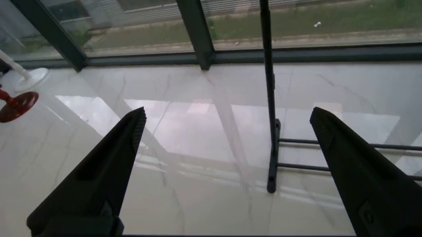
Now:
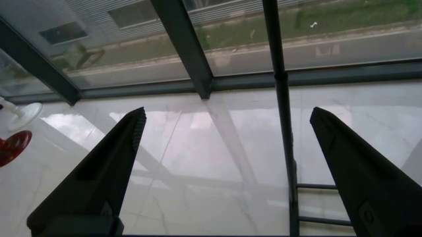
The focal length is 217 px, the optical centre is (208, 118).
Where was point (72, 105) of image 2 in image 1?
[78, 71]
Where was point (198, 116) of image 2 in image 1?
[197, 86]
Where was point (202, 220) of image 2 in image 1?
[195, 167]
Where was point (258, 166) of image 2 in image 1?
[248, 127]
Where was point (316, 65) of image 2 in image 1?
[306, 44]
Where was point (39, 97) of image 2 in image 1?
[47, 63]
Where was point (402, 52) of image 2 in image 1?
[381, 37]
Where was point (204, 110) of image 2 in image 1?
[203, 81]
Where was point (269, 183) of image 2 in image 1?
[255, 139]
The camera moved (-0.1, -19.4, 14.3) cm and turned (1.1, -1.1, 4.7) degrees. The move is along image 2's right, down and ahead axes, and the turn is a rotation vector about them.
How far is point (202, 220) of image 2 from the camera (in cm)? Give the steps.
Same point in image 1: (195, 167)
Lens distortion: small
With the camera's turn undone = (195, 167) rotated by (-1.1, 1.1, -4.7) degrees = (203, 172)
Parallax in y = 172 − 220 = -48 px
Pixels from centre = 172 − 118 = 54 px
Depth = (focal length × move down − pixels from centre × move ahead) / parallax = (217 × (-19.4) − 54 × 14.3) / (-48) = (-4209.8 − 772.2) / (-48) = -4982 / (-48) = 103.8 cm
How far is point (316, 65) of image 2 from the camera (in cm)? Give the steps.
Same point in image 1: (306, 44)
Lens distortion: small
With the camera's turn undone = (306, 44) rotated by (-1.1, 1.1, -4.7) degrees = (304, 40)
Parallax in y = 40 − 65 = -25 px
Pixels from centre = 40 − 118 = -78 px
Depth = (focal length × move down − pixels from centre × move ahead) / parallax = (217 × (-19.4) − (-78) × 14.3) / (-25) = (-4209.8 − (-1115.4)) / (-25) = -3094.4 / (-25) = 123.8 cm
